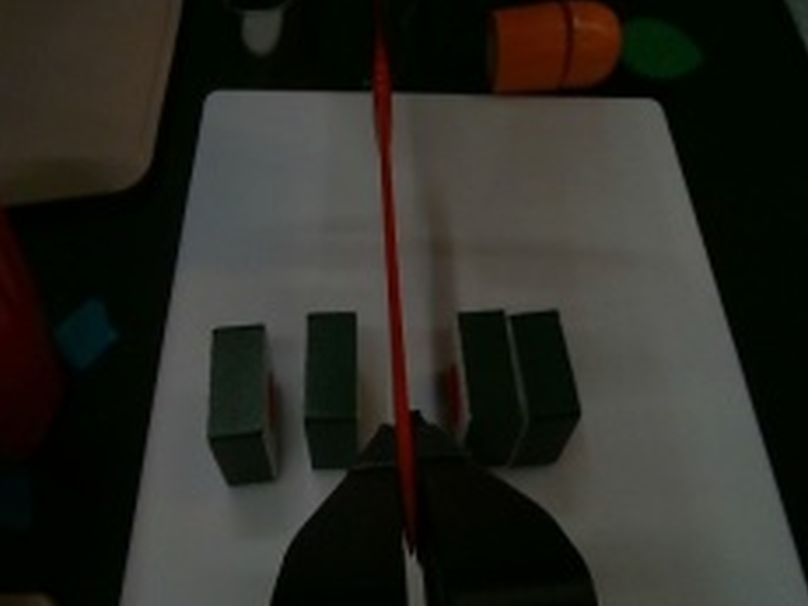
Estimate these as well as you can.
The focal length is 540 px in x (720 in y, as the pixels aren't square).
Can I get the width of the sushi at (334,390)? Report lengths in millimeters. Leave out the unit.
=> 18
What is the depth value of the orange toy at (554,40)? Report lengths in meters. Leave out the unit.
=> 0.308
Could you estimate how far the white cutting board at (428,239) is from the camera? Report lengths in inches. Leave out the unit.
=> 11.0
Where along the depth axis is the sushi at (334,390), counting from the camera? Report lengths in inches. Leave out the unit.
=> 7.9
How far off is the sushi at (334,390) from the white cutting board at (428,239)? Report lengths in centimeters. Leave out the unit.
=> 10.5
